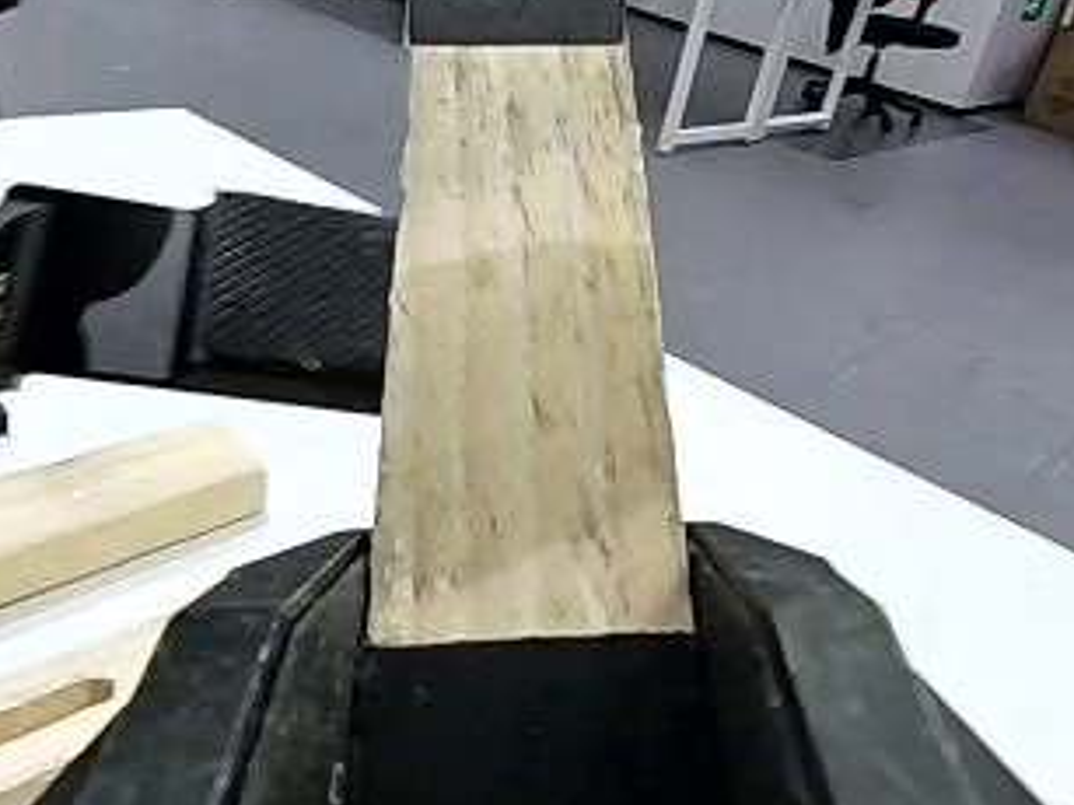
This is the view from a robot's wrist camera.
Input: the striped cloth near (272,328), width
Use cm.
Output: can't see any striped cloth
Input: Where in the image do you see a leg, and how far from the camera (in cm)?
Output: (526,285), 10.9 cm
